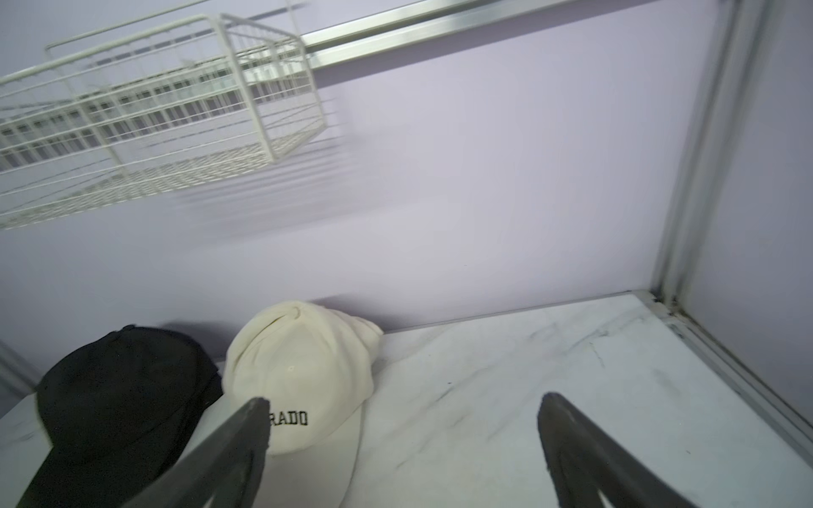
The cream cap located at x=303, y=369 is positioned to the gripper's left.
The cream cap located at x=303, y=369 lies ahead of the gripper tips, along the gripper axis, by 173 millimeters.
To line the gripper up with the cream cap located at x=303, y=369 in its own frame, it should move 116 millimeters to the left and 176 millimeters down.
